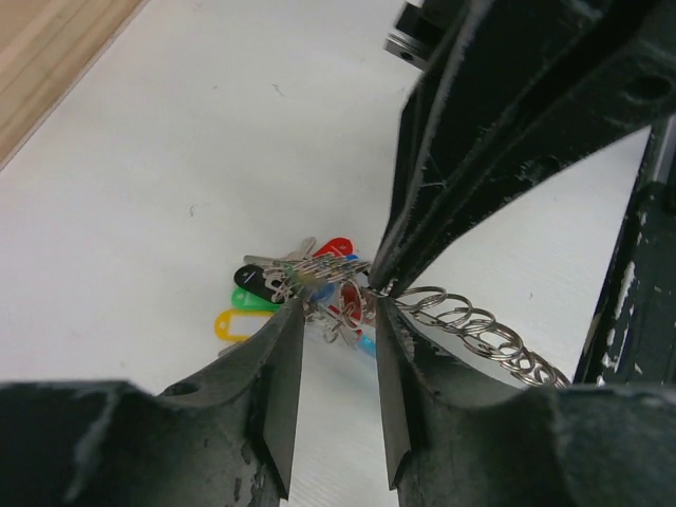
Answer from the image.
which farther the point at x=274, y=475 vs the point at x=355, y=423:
The point at x=355, y=423
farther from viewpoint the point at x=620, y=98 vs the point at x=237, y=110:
The point at x=237, y=110
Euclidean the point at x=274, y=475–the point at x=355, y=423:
198 mm
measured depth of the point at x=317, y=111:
360 mm
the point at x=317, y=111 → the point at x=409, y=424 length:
328 mm
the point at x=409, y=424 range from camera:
73 mm
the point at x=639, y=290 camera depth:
294 mm
